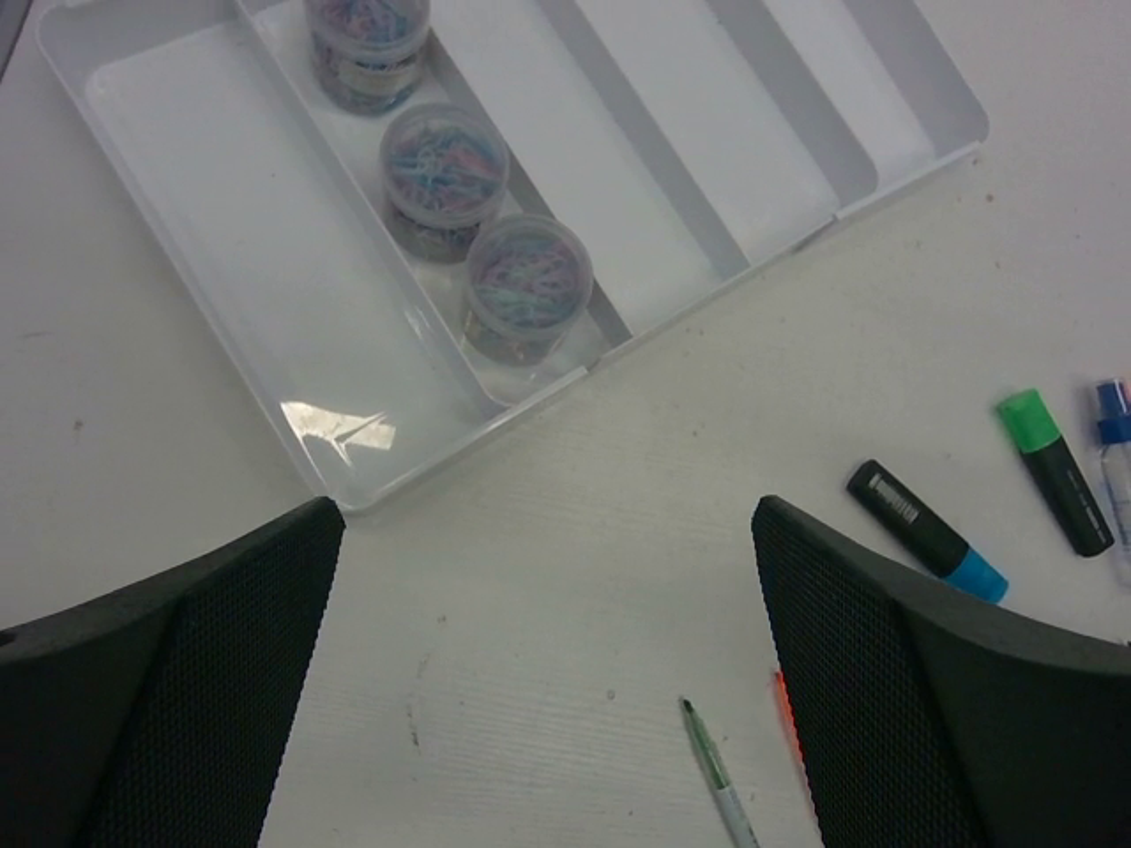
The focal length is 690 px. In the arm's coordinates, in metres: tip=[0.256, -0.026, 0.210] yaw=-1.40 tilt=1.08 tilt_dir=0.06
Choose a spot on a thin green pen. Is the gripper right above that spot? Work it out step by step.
Thin green pen: at (709, 758)
Spot straight below the gripper: (475, 569)
Error right in the image ≈ 0.121 m
Error up in the image ≈ -0.094 m
Image right, in the arm's axes = (cos(yaw), sin(yaw)) = (cos(-1.40), sin(-1.40)) = (0.170, -0.985)
Image up, in the arm's axes = (-sin(yaw), cos(yaw)) = (0.985, 0.170)
Move = error right · image right + error up · image up = 0.121 · (0.170, -0.985) + (-0.094) · (0.985, 0.170) = (-0.072, -0.135) m
New position = tip + move = (0.256, -0.026) + (-0.072, -0.135) = (0.184, -0.161) m
Distance to move = √((-0.072)² + (-0.135)²) = 0.153 m
Lined up (within 0.02 m)? 0.153 ≥ 0.02, so no
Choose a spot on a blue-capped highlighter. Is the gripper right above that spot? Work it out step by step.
Blue-capped highlighter: at (905, 516)
Spot straight below the gripper: (475, 569)
Error right in the image ≈ 0.235 m
Error up in the image ≈ 0.029 m
Image right, in the arm's axes = (cos(yaw), sin(yaw)) = (cos(-1.40), sin(-1.40)) = (0.170, -0.985)
Image up, in the arm's axes = (-sin(yaw), cos(yaw)) = (0.985, 0.170)
Move = error right · image right + error up · image up = 0.235 · (0.170, -0.985) + 0.029 · (0.985, 0.170) = (0.069, -0.227) m
New position = tip + move = (0.256, -0.026) + (0.069, -0.227) = (0.325, -0.253) m
Distance to move = √(0.069² + (-0.227)²) = 0.237 m
Lined up (within 0.02 m)? 0.237 ≥ 0.02, so no
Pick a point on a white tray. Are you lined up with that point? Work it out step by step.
White tray: at (700, 133)
Spot straight below the gripper: (475, 569)
Error right in the image ≈ 0.124 m
Error up in the image ≈ 0.256 m
Image right, in the arm's axes = (cos(yaw), sin(yaw)) = (cos(-1.40), sin(-1.40)) = (0.170, -0.985)
Image up, in the arm's axes = (-sin(yaw), cos(yaw)) = (0.985, 0.170)
Move = error right · image right + error up · image up = 0.124 · (0.170, -0.985) + 0.256 · (0.985, 0.170) = (0.273, -0.079) m
New position = tip + move = (0.256, -0.026) + (0.273, -0.079) = (0.529, -0.105) m
Distance to move = √(0.273² + (-0.079)²) = 0.284 m
Lined up (within 0.02 m)? 0.284 ≥ 0.02, so no
